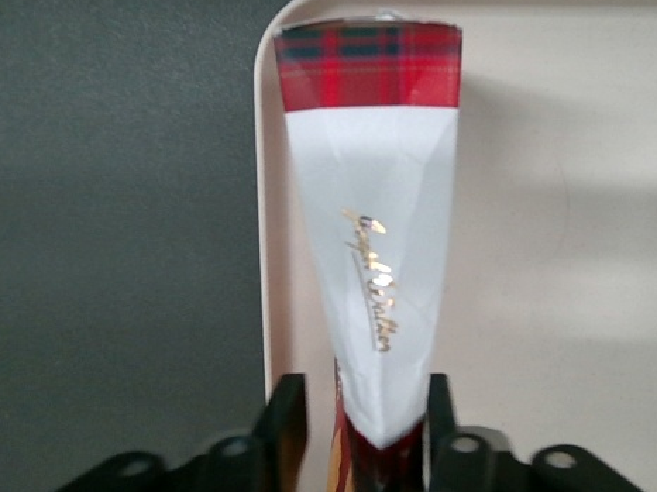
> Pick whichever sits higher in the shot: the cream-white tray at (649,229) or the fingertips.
the cream-white tray at (649,229)
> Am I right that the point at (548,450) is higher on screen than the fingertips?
no
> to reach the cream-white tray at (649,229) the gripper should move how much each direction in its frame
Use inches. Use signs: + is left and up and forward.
[-4.5, 1.6, 2.5]
